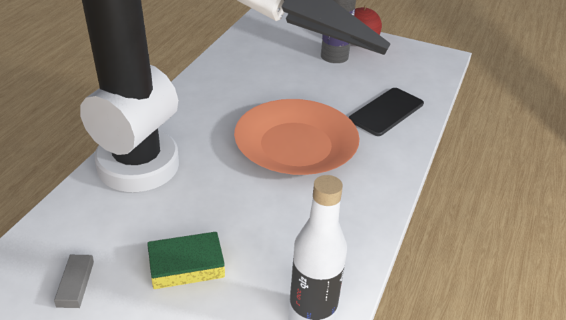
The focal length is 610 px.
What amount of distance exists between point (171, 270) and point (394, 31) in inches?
91.39

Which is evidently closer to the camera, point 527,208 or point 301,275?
point 301,275

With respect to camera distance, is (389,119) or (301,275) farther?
(389,119)

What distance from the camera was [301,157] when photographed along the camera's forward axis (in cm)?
102.5

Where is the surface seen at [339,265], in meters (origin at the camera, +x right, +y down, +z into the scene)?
(0.063, 0.117, 0.679)

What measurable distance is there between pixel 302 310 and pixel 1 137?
1.753 m

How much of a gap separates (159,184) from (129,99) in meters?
0.153

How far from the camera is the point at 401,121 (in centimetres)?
112.1

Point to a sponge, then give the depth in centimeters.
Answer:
(185, 260), 80.8 centimeters

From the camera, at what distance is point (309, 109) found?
1.112 meters

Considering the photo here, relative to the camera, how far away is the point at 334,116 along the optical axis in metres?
1.094

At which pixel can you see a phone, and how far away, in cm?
(386,111), 113.2 cm

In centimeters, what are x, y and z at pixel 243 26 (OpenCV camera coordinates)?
(-9.0, -30.3, 138.4)

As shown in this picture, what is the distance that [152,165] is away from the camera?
94.5cm

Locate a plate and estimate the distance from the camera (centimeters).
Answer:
[296, 137], 106.7 centimeters

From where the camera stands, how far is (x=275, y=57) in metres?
1.285

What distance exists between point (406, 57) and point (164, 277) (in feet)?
2.501

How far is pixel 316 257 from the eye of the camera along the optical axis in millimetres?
666

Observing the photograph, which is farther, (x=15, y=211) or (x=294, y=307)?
(x=15, y=211)

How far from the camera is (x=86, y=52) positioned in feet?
8.553

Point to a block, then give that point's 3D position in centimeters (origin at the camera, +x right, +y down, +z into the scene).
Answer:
(74, 281), at (-26.9, 15.7, 78.8)
